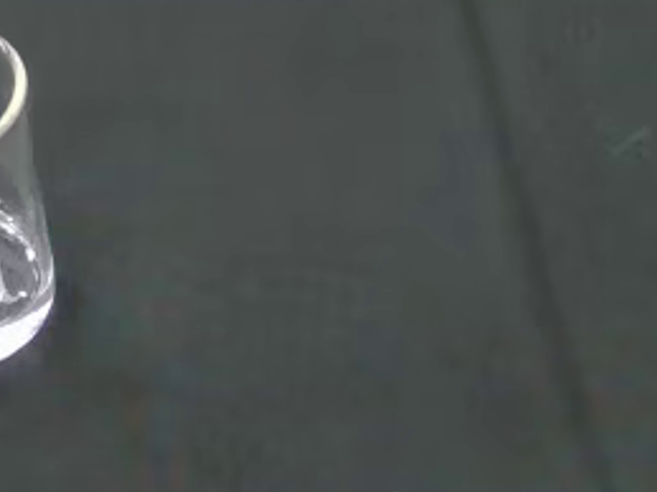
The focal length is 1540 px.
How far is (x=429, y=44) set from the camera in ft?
1.965

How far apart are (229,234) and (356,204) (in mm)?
46

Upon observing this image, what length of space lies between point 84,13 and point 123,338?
0.165 meters

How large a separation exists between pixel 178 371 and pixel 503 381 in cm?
10.2

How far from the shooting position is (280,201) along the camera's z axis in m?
0.545

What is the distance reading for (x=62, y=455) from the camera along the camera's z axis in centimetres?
47.6

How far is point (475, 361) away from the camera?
19.73 inches

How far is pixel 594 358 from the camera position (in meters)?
0.503

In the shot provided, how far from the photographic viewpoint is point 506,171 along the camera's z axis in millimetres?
555

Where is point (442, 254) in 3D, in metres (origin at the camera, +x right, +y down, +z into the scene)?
(0.038, 0.003, 0.530)

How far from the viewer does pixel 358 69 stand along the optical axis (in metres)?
0.589

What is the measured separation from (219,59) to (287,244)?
0.321ft

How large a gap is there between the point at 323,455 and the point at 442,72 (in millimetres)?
176

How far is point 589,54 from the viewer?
0.596 m

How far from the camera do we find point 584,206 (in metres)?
0.545

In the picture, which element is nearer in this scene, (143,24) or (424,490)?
(424,490)

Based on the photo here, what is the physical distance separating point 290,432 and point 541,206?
12.7cm

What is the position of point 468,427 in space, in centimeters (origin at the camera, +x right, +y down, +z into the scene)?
(4.2, 5.5, 48.5)

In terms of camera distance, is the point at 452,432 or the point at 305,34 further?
the point at 305,34

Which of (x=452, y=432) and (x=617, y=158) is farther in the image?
(x=617, y=158)

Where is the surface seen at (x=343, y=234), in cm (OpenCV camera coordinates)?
(0.5, -0.4, 53.5)
